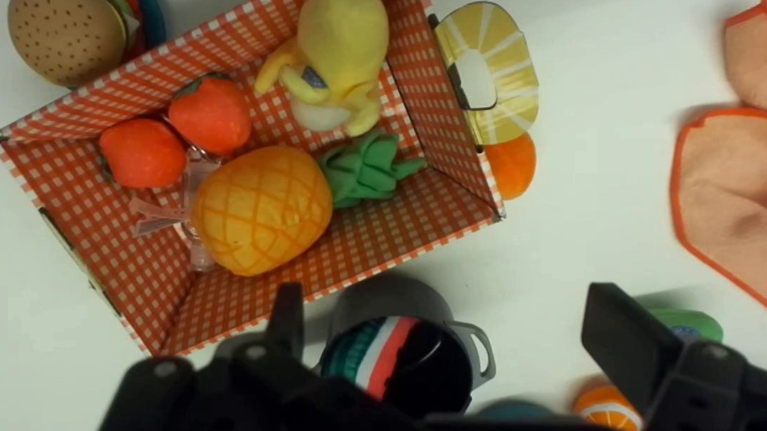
Operator: Who's closer to the camera, the yellow banana-like toy located at (x=344, y=44) or the red-and-white checked basket? Reply in plain English.
Robot: The yellow banana-like toy, I think.
Operator: Who's closer to the camera, the pineapple toy located at (x=266, y=208) or the black pot? Reply in plain English.
Robot: The pineapple toy, I think.
Operator: Who's closer to the camera, the watermelon slice or the burger toy located at (x=65, y=30)? Reply in plain English.
Robot: The burger toy, I think.
Operator: Does the pineapple toy located at (x=266, y=208) measure wider than 20 cm across?
Robot: no
